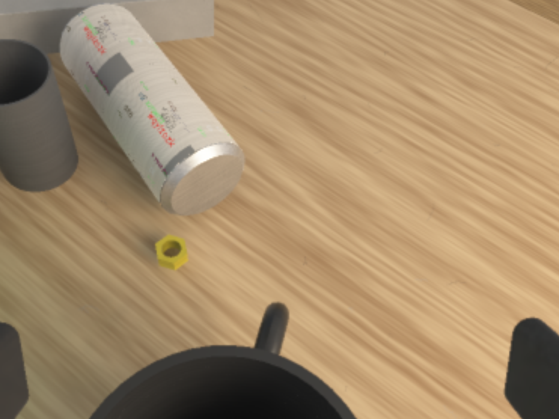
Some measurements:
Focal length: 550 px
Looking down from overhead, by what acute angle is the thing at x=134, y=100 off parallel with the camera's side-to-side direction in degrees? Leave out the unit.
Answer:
55
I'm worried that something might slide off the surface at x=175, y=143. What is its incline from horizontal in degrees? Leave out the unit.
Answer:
21
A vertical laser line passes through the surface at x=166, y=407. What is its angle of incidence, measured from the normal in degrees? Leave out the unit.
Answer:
86
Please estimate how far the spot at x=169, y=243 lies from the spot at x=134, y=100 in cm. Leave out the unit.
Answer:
7.9
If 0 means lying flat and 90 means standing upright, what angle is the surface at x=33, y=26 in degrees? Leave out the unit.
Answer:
90
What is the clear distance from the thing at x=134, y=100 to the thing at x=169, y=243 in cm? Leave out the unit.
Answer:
1.2
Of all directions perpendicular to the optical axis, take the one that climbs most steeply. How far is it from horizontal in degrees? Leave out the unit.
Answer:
35
